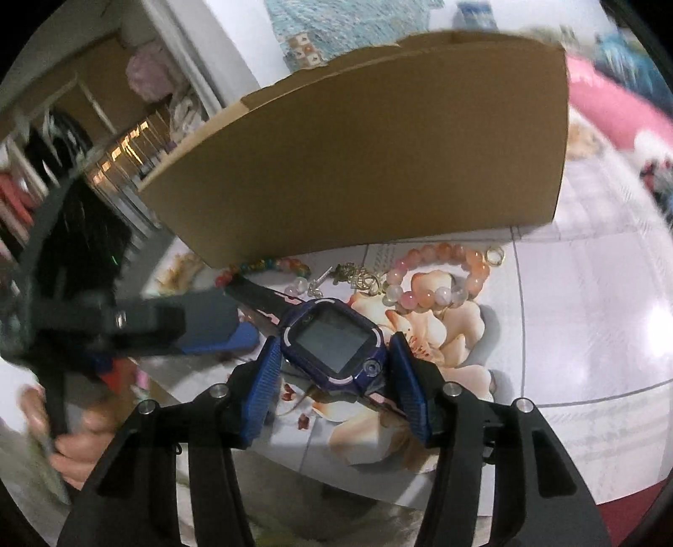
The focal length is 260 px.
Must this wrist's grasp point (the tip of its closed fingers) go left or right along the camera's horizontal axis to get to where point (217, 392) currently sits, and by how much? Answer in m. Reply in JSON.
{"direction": "left", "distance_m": 0.039}

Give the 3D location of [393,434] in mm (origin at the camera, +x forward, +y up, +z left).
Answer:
(102, -72, -28)

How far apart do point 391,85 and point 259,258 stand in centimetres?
17.0

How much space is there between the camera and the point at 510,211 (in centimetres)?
12.5

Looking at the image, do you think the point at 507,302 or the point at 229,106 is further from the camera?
the point at 229,106

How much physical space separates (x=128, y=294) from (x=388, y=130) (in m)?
2.191

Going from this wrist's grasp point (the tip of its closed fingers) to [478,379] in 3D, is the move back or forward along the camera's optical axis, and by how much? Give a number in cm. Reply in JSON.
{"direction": "back", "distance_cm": 2.9}

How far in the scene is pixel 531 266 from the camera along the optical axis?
116 mm

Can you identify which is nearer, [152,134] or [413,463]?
[413,463]

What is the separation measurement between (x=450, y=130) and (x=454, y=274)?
0.079 meters

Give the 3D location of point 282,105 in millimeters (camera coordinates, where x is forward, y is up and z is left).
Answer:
(98, 79, 24)

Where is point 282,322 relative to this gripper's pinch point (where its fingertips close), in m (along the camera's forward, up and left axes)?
(0.002, 0.014, 0.027)

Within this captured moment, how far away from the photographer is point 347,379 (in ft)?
0.357

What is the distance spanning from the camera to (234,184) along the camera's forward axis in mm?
146

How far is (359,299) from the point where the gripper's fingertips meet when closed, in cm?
3.8

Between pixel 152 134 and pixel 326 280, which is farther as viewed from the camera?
pixel 152 134

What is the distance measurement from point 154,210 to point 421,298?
0.215 metres

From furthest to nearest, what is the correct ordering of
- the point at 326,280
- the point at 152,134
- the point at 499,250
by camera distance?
the point at 152,134, the point at 326,280, the point at 499,250

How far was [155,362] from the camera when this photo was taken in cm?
20.3

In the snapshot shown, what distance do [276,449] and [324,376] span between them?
57 millimetres

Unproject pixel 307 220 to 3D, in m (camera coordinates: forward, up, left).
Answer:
(0.165, 0.038, 0.017)

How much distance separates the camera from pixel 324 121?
0.340 ft

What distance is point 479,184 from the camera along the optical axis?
0.117 m

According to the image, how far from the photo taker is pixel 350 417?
0.377 ft

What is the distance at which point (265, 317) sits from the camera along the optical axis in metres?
0.165

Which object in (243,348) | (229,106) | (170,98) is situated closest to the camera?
(243,348)

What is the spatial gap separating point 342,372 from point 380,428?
34mm
